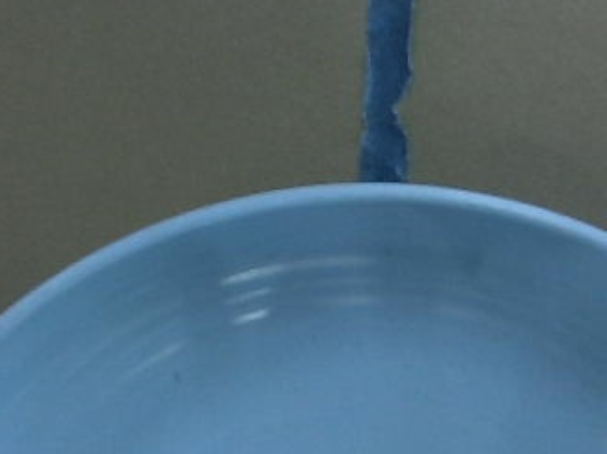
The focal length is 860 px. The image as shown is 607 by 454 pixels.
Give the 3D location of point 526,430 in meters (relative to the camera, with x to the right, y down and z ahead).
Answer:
(0.044, 0.040, 0.168)

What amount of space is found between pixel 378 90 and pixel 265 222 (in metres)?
0.044

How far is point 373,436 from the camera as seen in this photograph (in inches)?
6.66

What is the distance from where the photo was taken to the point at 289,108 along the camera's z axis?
7.01 inches

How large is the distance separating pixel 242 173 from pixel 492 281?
55 millimetres

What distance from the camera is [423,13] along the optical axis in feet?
0.585

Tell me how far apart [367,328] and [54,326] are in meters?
0.059

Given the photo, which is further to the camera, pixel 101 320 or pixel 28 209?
pixel 28 209

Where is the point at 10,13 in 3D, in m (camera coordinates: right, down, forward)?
(-0.060, -0.044, 0.181)

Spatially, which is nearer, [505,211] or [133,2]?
[505,211]

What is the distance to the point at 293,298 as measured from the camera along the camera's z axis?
166mm

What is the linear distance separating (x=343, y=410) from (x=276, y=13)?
0.268 feet

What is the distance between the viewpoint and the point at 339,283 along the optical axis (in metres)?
0.164

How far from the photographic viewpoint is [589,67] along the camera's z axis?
17.7 centimetres

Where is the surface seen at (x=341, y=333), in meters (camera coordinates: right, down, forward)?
(0.008, 0.021, 0.169)

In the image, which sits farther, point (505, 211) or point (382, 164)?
point (382, 164)

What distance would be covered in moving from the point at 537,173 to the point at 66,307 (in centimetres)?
9.6

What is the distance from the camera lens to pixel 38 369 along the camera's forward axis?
0.510ft

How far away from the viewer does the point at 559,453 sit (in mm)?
168

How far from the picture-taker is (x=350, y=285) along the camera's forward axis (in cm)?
16.4

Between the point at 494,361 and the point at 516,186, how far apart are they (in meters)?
0.036
